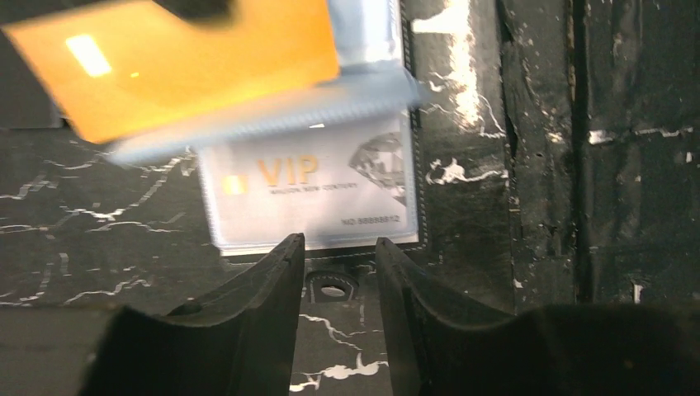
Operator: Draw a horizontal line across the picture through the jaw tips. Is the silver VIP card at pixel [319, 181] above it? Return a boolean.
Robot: True
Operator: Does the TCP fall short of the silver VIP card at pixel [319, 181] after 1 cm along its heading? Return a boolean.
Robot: True
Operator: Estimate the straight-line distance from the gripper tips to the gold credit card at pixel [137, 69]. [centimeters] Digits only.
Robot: 9.3
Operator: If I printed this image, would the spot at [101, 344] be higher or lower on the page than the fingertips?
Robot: Lower
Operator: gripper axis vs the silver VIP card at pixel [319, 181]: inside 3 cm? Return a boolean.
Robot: True
